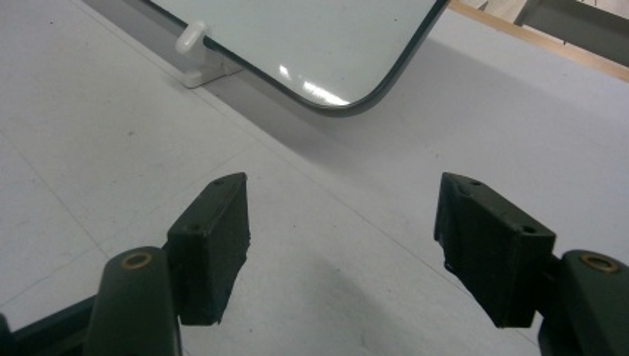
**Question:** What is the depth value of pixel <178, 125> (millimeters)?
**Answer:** Somewhere near 184 millimeters.

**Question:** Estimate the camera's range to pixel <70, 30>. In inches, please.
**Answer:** Pixel <70, 30> sits about 9.0 inches away.

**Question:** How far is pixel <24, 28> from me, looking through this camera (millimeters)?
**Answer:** That's 224 millimeters.

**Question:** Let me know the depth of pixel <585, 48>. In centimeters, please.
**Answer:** It's 128.9 centimeters away.

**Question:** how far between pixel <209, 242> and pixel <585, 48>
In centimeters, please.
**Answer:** Approximately 174.1 centimeters.

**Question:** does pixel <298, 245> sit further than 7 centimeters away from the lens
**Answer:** Yes.

